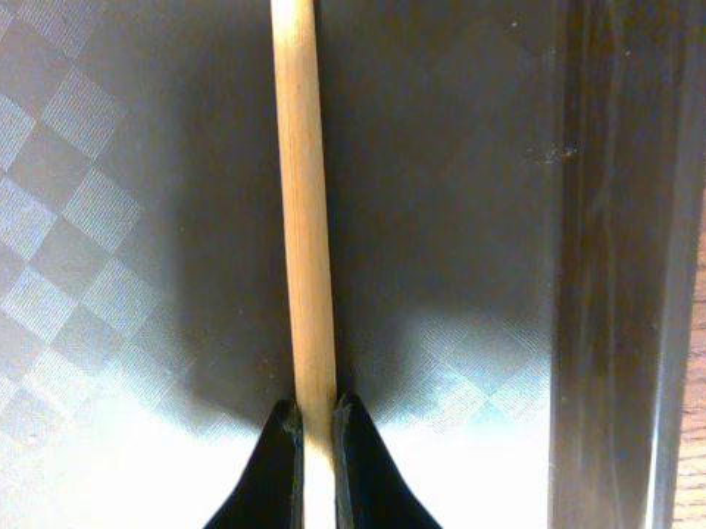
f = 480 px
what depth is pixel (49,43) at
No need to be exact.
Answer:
80 millimeters.
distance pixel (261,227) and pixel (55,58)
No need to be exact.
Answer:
47 millimeters.
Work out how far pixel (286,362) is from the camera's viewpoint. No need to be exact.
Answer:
95 millimeters.
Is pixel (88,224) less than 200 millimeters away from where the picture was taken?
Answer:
Yep.
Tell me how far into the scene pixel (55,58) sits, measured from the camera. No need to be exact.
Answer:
80 millimeters.
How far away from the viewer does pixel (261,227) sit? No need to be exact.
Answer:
88 millimeters.
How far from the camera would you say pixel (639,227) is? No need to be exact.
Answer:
85 millimeters.
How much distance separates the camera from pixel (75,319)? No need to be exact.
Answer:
93 millimeters.
